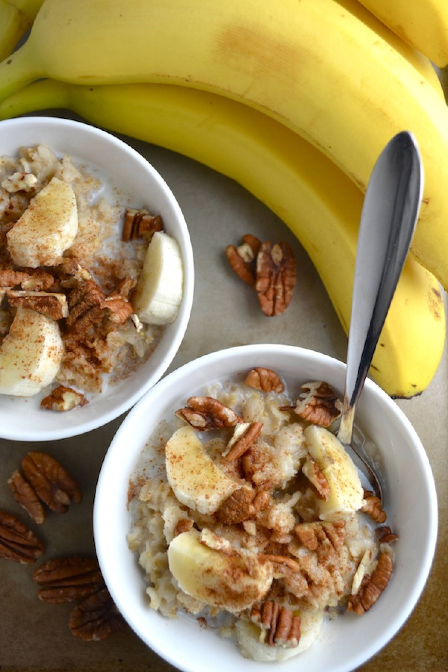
Please report the distance between the lens and the sliced banana at (x=218, y=573).
1) 204 millimetres
2) 354 millimetres
Answer: 2) 354 millimetres
Find the depth of the spot at (x=256, y=281).
1) 857 millimetres
2) 234 millimetres
3) 1639 millimetres
4) 448 millimetres
Answer: 4) 448 millimetres
Distance between the sliced banana at (x=218, y=573) and the spot at (x=194, y=343) please
1) 248 millimetres
2) 128 millimetres
3) 66 millimetres
4) 34 millimetres
Answer: 2) 128 millimetres
Estimate the camera's range to the pecan half at (x=274, y=277).
1) 897 millimetres
2) 1796 millimetres
3) 3595 millimetres
4) 448 millimetres
Answer: 4) 448 millimetres
The metal spoon or the spot at (x=113, y=66), farther from camera?
1) the metal spoon
2) the spot at (x=113, y=66)
Answer: 2) the spot at (x=113, y=66)
Tell me the distance between the metal spoon at (x=380, y=268) and the pecan half at (x=274, y=277).
1) 68 millimetres
2) 123 millimetres
Answer: 2) 123 millimetres
